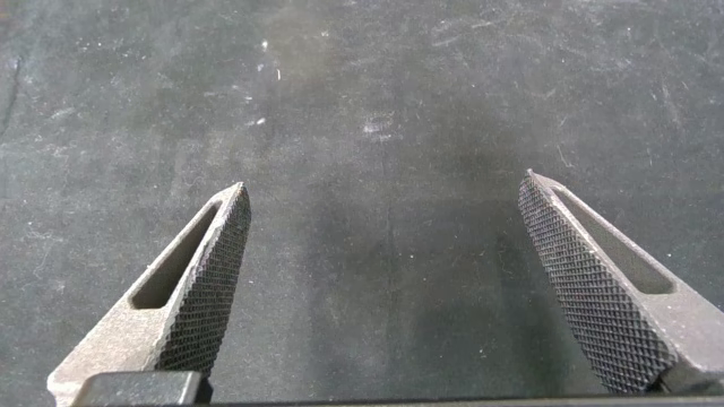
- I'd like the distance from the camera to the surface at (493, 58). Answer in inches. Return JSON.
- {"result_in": 9}
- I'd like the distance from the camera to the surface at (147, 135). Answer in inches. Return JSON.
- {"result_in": 9}
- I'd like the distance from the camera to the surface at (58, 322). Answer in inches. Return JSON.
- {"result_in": 7}
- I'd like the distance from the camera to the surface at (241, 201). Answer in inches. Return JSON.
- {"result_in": 5}
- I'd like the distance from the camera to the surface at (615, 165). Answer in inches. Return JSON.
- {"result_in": 8}
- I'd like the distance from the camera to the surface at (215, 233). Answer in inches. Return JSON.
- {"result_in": 4}
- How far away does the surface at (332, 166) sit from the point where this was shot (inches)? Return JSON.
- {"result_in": 8}
